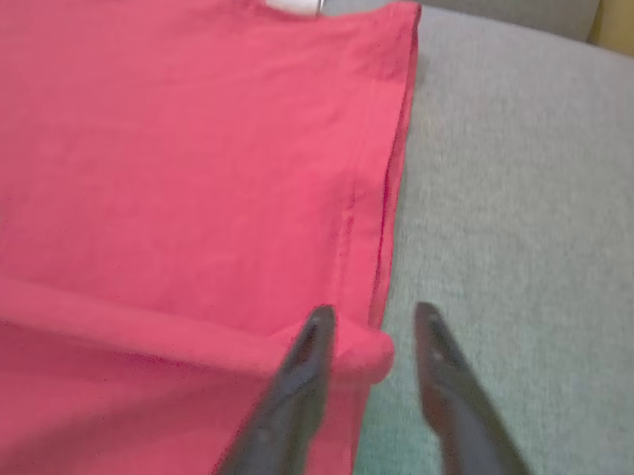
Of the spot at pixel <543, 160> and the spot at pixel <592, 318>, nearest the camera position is the spot at pixel <592, 318>.
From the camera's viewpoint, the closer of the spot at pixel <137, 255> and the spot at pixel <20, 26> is the spot at pixel <137, 255>.
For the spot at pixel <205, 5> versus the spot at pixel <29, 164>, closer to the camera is the spot at pixel <29, 164>.
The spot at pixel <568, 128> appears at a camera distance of 197 mm.
